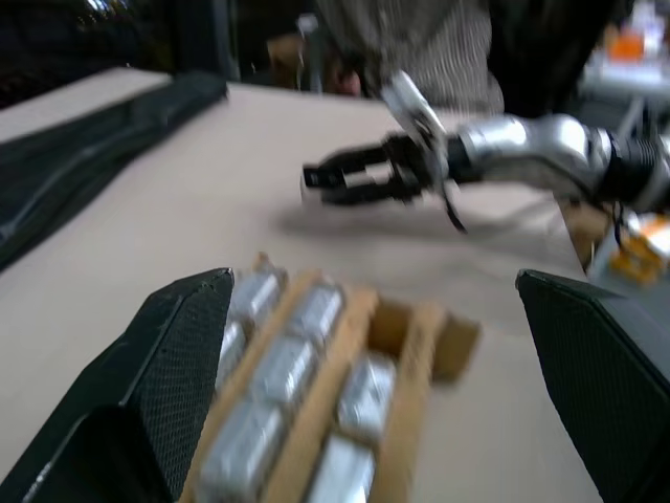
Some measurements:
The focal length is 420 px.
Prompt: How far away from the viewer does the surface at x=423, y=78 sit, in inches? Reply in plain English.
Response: The surface at x=423, y=78 is at a depth of 45.5 inches.

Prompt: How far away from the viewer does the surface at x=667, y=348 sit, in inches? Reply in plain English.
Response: The surface at x=667, y=348 is at a depth of 2.5 inches.

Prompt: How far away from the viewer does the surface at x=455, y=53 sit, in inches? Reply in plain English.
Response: The surface at x=455, y=53 is at a depth of 44.4 inches.

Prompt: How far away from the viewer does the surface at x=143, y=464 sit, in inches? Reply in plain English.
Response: The surface at x=143, y=464 is at a depth of 2.4 inches.

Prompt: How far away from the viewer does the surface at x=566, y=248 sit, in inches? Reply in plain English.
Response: The surface at x=566, y=248 is at a depth of 16.1 inches.

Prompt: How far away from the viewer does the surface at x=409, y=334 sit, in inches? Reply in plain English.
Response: The surface at x=409, y=334 is at a depth of 10.2 inches.

